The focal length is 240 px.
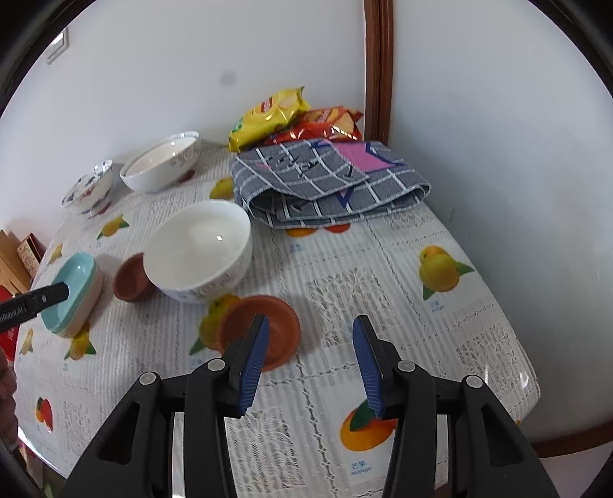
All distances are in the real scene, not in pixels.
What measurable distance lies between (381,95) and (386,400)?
64.2 centimetres

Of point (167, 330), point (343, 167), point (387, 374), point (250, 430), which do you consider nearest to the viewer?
point (387, 374)

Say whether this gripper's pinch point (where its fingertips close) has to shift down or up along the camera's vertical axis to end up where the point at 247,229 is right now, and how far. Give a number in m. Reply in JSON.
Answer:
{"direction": "up", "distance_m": 0.067}

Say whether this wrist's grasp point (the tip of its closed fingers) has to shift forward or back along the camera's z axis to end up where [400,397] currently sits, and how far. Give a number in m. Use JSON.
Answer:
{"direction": "back", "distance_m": 0.065}

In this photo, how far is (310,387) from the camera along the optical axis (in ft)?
0.588

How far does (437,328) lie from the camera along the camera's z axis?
203 mm

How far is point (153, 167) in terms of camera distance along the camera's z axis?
0.327 m

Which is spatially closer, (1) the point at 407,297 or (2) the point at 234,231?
(1) the point at 407,297

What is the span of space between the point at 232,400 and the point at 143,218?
16.11 inches

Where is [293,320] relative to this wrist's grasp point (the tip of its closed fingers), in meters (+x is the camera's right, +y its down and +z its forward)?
(-0.016, 0.012, 0.061)

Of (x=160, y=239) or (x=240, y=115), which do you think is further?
(x=240, y=115)

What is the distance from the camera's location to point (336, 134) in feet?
1.255

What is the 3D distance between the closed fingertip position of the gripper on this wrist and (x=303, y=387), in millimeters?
87

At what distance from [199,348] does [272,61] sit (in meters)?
0.585

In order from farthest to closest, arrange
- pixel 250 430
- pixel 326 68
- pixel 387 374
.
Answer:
pixel 326 68 → pixel 250 430 → pixel 387 374

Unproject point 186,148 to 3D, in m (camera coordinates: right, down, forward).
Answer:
(-0.232, -0.210, 0.359)

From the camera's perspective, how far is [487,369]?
16.7 cm

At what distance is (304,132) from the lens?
16.05 inches

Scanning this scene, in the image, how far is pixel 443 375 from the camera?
173 millimetres

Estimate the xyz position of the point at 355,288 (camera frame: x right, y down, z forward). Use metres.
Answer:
(0.045, 0.028, 0.239)

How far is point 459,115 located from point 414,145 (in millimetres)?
169

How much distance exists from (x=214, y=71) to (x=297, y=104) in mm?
250

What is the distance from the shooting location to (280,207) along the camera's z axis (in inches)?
11.34

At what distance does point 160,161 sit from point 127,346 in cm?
44.7

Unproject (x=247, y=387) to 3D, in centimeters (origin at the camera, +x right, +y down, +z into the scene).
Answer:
(-2.3, 4.5, 7.3)

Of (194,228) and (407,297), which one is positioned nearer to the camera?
(407,297)

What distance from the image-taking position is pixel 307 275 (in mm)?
252
